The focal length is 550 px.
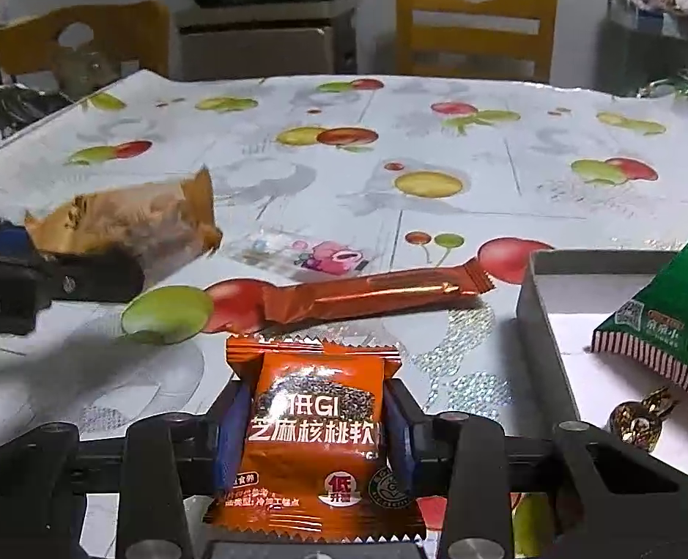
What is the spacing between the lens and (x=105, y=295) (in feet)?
0.632

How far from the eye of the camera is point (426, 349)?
26.6 centimetres

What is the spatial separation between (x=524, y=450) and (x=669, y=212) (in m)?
0.381

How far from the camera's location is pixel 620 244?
34.4 centimetres

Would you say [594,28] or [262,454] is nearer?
[262,454]

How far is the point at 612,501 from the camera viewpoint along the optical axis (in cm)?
6.3

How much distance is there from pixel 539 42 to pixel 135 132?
1087mm

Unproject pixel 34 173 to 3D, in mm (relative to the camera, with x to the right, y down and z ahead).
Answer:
(-321, -109, 497)

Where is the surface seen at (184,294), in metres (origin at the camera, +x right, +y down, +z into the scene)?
(-0.094, 0.009, 0.313)

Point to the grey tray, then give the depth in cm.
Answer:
(544,338), 22.3 cm

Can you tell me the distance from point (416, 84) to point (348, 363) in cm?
64.5

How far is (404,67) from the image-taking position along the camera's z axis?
54.03 inches

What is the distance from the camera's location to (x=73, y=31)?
86.9cm

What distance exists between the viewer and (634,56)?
1270mm

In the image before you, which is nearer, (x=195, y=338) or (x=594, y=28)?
(x=195, y=338)

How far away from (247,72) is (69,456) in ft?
4.244

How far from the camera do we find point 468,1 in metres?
1.290

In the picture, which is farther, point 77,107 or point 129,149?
point 77,107
